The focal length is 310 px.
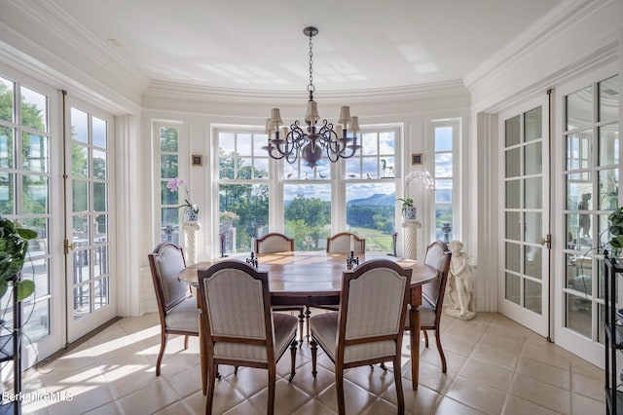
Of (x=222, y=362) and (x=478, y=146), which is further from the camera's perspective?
(x=478, y=146)

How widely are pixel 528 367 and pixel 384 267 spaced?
1.63m

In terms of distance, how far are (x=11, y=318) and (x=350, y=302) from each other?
2.44 metres

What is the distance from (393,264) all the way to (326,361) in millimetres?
1212

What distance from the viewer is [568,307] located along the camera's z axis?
2600mm

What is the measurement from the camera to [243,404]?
1928 mm

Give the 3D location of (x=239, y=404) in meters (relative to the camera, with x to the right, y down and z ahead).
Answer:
(-0.45, 1.24, 1.93)

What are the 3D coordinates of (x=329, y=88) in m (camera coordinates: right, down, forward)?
(0.21, -1.38, 3.54)

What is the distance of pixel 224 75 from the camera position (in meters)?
3.21

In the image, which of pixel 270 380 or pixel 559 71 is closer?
pixel 270 380

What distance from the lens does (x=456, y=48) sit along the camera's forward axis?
2.71m

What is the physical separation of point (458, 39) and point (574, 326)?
2.58 metres

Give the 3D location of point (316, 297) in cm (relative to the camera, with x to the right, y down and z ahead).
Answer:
(3, 56, 189)

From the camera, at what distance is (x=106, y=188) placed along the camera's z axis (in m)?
3.24

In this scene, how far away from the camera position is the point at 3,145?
2146mm

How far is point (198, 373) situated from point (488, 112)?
375 centimetres

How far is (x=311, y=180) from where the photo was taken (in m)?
3.96

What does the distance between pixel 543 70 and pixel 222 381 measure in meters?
3.48

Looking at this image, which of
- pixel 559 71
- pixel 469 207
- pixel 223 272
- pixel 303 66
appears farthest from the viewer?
pixel 469 207

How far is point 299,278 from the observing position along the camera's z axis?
2135 millimetres

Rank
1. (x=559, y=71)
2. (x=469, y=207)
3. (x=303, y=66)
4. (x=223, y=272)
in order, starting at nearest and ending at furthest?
(x=223, y=272)
(x=559, y=71)
(x=303, y=66)
(x=469, y=207)

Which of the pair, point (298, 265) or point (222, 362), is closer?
point (222, 362)

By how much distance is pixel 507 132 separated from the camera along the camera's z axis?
3299mm
